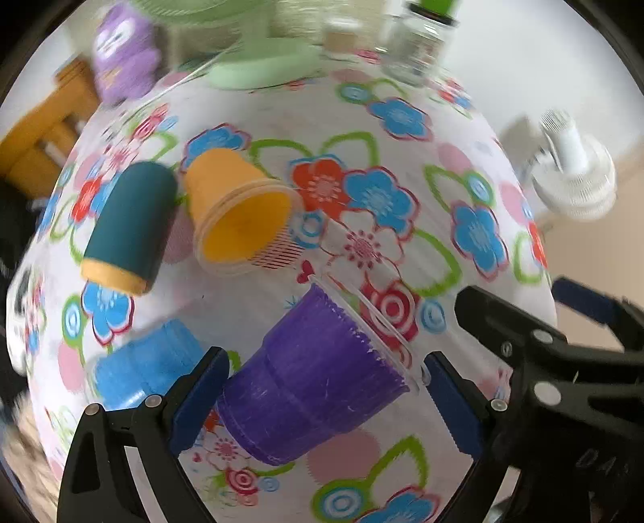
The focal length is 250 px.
1. Where in the image do you see a purple plastic cup, and how far from the camera (in centimeters)?
(310,378), 8.9 centimetres
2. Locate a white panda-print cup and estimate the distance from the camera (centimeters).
No white panda-print cup in view.
3. Give the depth of point (233,128) relative to the camera. Give it in centimeters. Just the number.
22.3
4. Find the orange cup. Give the pixel, then the depth in centimeters.
(238,217), 17.8 centimetres
5. What distance separates the teal tumbler from the camera? Give it in centimeters. Just the number.
13.8
6. Looking at this photo, what's the depth of point (300,389)? Give it in centimeters. Just the number.
8.9
